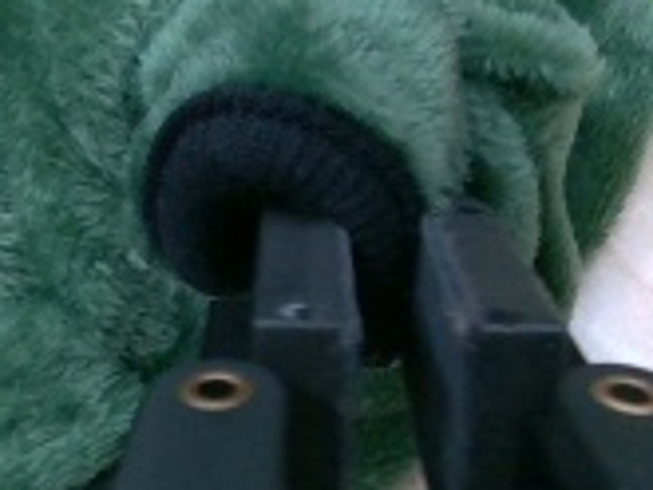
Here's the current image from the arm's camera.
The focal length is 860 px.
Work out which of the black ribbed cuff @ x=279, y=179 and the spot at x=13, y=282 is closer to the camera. black ribbed cuff @ x=279, y=179
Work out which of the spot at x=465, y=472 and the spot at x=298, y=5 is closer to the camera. spot at x=465, y=472
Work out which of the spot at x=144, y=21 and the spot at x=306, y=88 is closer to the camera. spot at x=306, y=88
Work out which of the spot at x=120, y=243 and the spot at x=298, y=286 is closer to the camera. spot at x=298, y=286
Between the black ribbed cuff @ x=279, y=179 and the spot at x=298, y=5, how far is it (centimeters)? 2
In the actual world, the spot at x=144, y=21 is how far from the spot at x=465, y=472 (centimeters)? 8
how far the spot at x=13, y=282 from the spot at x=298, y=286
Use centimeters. 10
